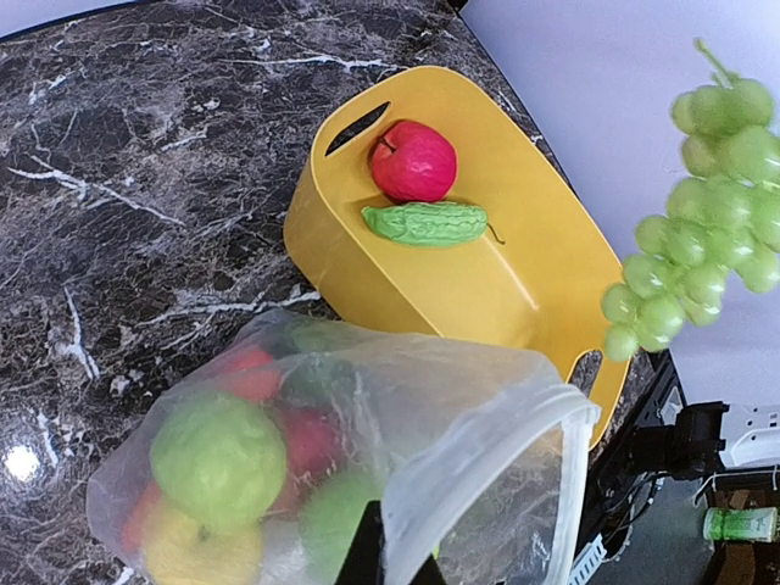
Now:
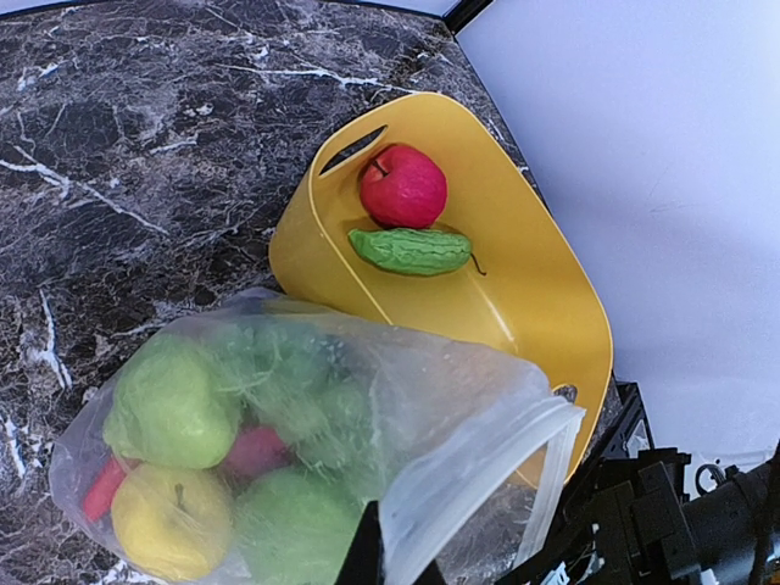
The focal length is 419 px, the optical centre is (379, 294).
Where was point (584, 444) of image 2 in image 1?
[611, 408]
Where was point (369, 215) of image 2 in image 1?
[382, 191]
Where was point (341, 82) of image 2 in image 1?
[346, 66]
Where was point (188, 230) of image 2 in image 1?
[203, 220]
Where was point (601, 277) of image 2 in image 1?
[625, 242]
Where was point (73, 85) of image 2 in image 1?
[83, 94]
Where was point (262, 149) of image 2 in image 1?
[271, 136]
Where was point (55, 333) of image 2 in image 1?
[81, 327]
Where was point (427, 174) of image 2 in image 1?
[434, 147]
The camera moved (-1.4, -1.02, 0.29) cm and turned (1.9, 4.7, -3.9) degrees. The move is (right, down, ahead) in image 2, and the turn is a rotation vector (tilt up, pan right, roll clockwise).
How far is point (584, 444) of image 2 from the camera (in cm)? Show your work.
Same point in image 1: (611, 408)
Lens distortion: too large to triangulate
Depth by eye ≈ 31.0 cm
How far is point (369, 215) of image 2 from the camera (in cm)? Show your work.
Same point in image 1: (382, 191)
Lens distortion: small
Corrected for the turn = (382, 191) rotated by (-1.9, -4.7, 3.9) degrees = (354, 205)
Shift in x = 354 - 369 = -15 px
Pixels from centre = 354 - 379 = -25 px
Depth = (focal length · move right - pixels from centre · move ahead) / shift = (419 · (-1.4) - (-25) · 0.29) / (-15) = (-586.6 - (-7.25)) / (-15) = -579.35 / (-15) = 38.6 cm
